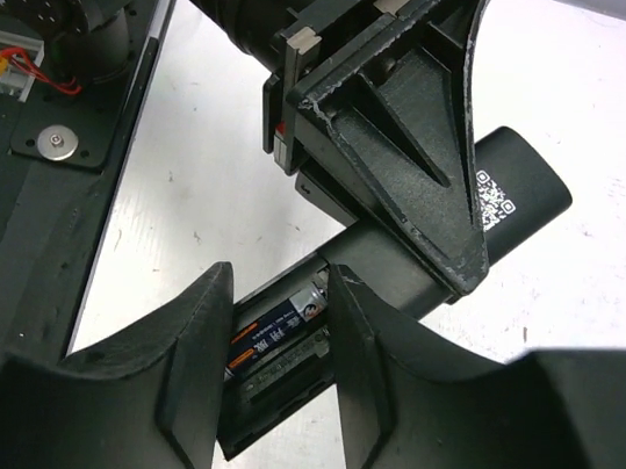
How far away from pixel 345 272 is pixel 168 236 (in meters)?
0.235

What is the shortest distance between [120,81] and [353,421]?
1.149ft

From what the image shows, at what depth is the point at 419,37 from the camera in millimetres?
166

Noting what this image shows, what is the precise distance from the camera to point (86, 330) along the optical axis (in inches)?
12.14

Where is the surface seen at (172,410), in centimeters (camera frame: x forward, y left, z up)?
(7.2, 2.2, -2.8)

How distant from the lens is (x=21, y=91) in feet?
1.134

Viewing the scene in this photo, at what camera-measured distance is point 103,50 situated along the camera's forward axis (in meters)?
0.328

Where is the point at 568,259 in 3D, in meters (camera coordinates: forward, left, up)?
(0.423, -0.230, -0.022)

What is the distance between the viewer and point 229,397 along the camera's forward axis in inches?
5.50

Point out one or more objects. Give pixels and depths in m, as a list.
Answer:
- battery (281, 332): 0.145 m

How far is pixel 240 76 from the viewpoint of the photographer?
0.398 m

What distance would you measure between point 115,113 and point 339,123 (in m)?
0.264

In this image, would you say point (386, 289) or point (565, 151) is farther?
point (565, 151)

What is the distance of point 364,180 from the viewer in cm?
14.8

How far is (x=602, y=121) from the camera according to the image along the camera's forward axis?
48.7 centimetres

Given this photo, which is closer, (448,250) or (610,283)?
(448,250)

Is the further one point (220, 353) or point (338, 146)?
point (338, 146)

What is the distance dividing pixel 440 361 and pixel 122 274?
11.69 inches
